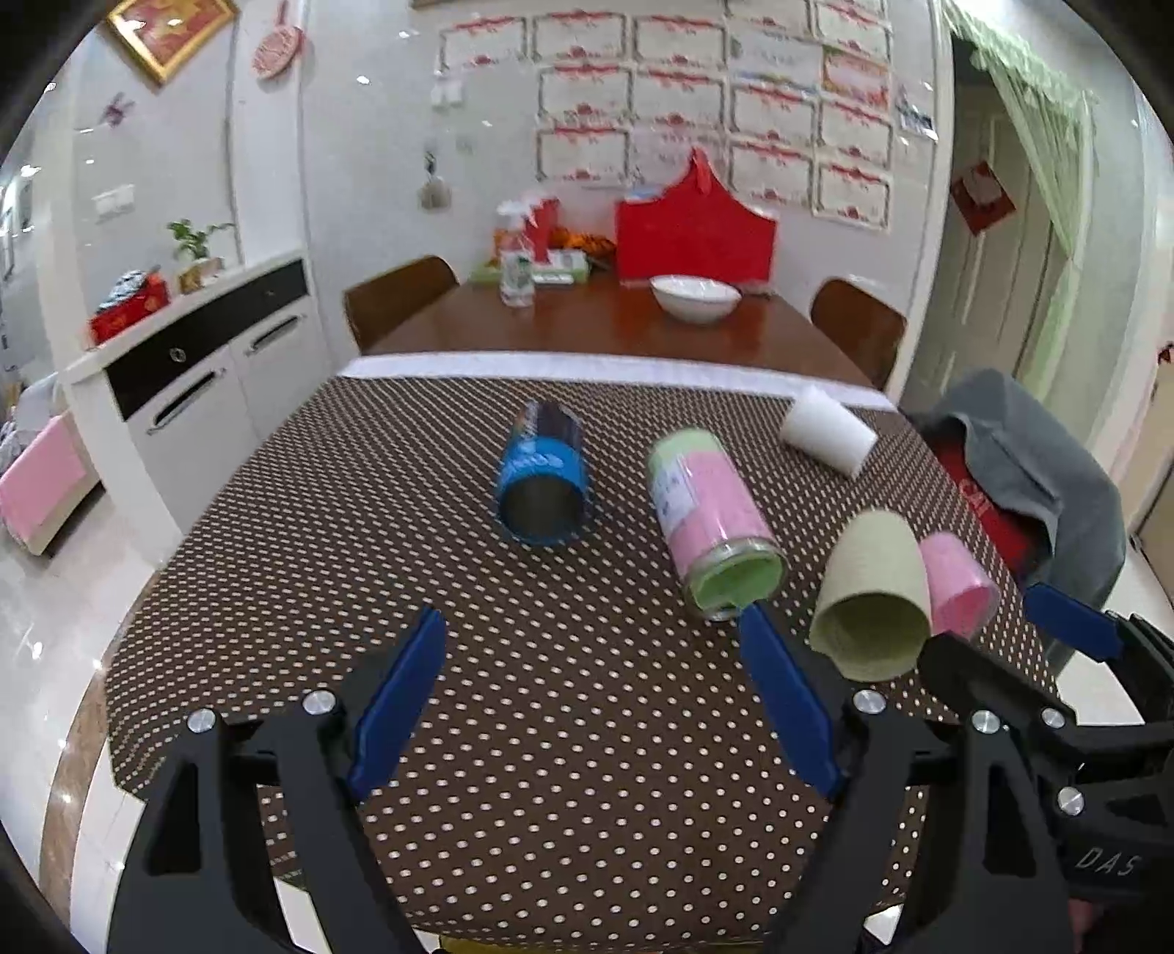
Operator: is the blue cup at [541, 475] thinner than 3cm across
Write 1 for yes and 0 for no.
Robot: 0
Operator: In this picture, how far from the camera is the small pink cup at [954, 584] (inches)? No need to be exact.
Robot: 9in
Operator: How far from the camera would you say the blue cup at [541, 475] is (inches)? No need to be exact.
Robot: 12in
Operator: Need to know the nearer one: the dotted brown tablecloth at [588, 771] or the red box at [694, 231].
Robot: The dotted brown tablecloth
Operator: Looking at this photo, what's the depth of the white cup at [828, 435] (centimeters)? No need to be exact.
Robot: 39cm
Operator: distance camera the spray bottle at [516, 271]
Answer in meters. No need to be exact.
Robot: 0.80m
